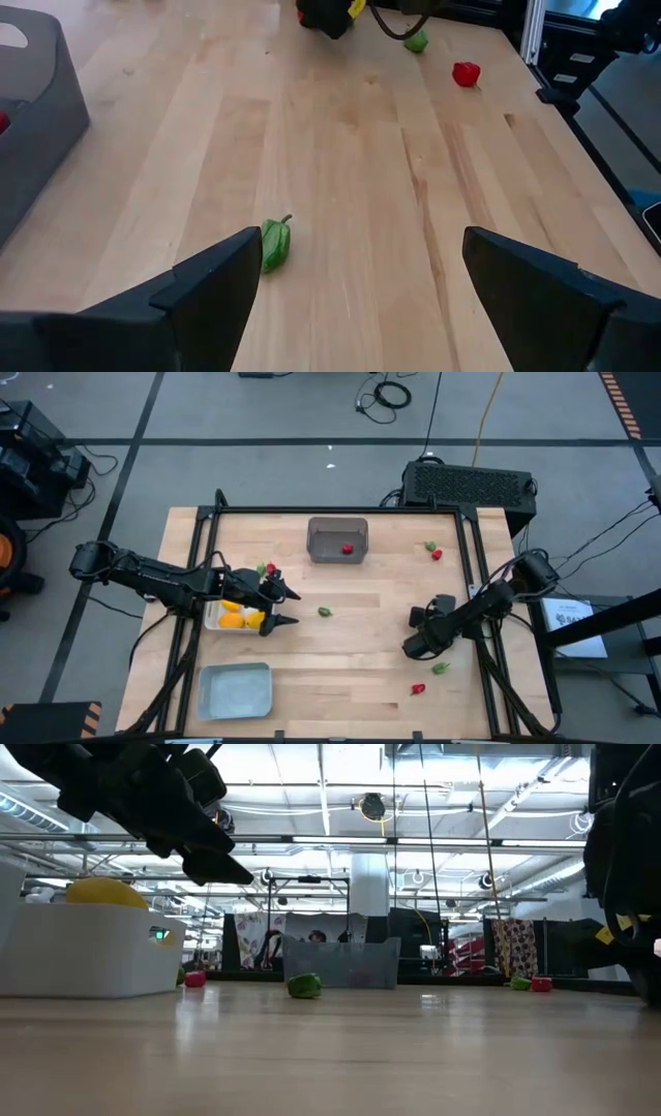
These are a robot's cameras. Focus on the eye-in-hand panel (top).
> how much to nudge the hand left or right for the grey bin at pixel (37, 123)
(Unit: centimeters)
left by 21.1
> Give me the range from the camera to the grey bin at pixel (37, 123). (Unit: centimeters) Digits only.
22.5
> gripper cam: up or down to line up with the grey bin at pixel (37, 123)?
up
